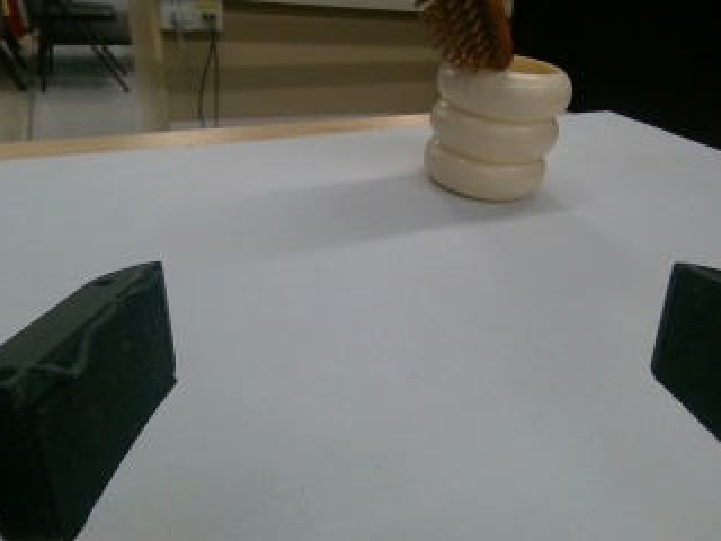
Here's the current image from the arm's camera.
- Of the spot at pixel (x=532, y=46) and the spot at pixel (x=429, y=163), which one is farther from the camera? Tell me briefly.
- Probably the spot at pixel (x=532, y=46).
- what depth is the spot at pixel (x=75, y=185) at
Use centimeters. Answer in a sentence.
- The depth is 35.0 centimetres.
- Say the depth of the cup @ (x=496, y=129). Use centimeters. Answer in a sentence.
- The depth is 36.2 centimetres.
- Which is nearer in depth, the spot at pixel (x=370, y=346) or the spot at pixel (x=354, y=170)? Tell me briefly.
- The spot at pixel (x=370, y=346), I think.
- Work out how far the spot at pixel (x=88, y=39) is from the camera's viewpoint. Use centimeters. Answer in a sentence.
- I'd estimate 320.1 centimetres.
